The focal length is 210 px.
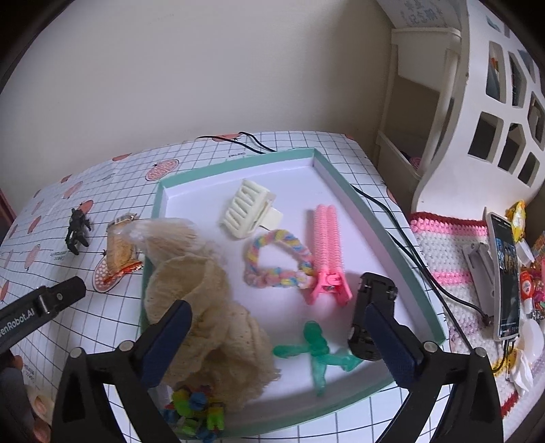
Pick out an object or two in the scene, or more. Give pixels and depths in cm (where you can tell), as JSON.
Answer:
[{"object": "black block", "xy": [376, 289], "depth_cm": 14.9}, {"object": "pink clip", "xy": [327, 256], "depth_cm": 17.6}, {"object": "green-rimmed box lid", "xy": [234, 162], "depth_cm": 26.9}, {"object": "white shelf", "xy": [460, 102]}, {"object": "stand", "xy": [482, 275]}, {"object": "crocheted mat", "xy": [443, 245], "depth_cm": 21.6}]

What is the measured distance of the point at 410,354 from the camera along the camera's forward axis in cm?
5.8

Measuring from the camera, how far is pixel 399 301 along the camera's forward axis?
16.7 centimetres

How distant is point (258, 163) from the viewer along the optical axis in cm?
27.9

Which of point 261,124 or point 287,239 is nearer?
point 287,239

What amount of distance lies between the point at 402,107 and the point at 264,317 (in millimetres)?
520

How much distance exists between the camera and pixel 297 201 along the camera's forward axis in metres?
0.253

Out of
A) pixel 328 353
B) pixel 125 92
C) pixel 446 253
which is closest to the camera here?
pixel 328 353

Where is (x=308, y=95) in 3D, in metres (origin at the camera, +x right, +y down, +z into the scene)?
(0.071, -0.315, 0.372)

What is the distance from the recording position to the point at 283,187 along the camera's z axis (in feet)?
0.887

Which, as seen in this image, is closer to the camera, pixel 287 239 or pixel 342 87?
pixel 287 239

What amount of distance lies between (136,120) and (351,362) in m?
0.616

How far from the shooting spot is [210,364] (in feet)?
0.394

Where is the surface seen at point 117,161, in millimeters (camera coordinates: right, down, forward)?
(-391, -195, 381)

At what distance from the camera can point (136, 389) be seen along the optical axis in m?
0.041

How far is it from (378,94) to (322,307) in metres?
0.474

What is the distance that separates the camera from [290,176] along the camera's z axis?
28.6cm

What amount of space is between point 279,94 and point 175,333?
1.522 feet
